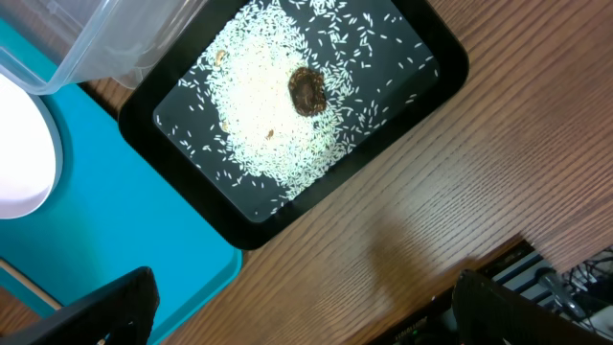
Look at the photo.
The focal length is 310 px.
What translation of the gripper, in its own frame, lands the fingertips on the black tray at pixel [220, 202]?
Left by 0.092 m, down by 0.101 m, forward by 0.223 m
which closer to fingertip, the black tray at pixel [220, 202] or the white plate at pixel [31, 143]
The black tray
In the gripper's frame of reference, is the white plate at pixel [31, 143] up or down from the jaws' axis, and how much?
Down by 0.043 m
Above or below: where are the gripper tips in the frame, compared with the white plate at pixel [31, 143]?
Below
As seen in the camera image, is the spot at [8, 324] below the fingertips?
Yes
